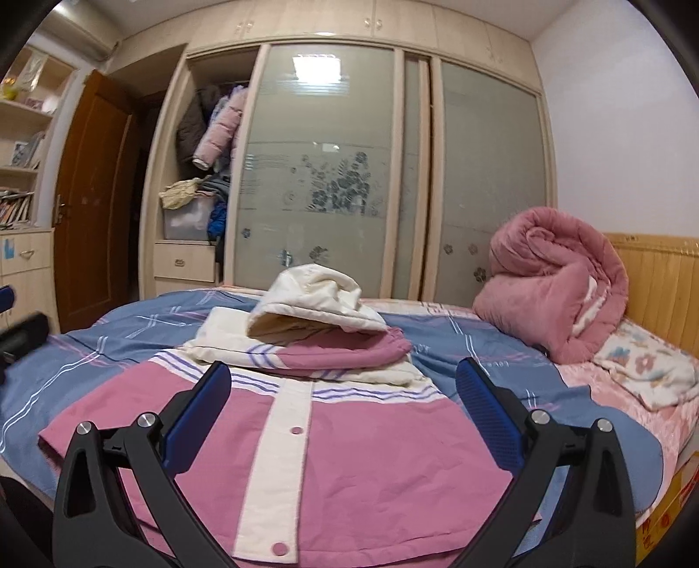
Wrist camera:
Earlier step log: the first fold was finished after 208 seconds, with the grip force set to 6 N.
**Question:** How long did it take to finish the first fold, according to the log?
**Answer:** The first fold was finished after 208 seconds.

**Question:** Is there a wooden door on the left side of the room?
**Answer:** Yes, there is a brown wooden door on the left.

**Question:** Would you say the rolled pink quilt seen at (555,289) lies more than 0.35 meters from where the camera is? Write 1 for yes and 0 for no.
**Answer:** 1

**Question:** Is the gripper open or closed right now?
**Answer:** The gripper is open, with its two jaws spread wide apart.

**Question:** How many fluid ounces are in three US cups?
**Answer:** There are 24 US fluid ounces in three US cups.

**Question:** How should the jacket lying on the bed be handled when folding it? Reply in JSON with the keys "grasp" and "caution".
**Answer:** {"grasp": "pinch the fabric near an edge of the hem", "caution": "lift slowly and avoid catching the bedding underneath"}

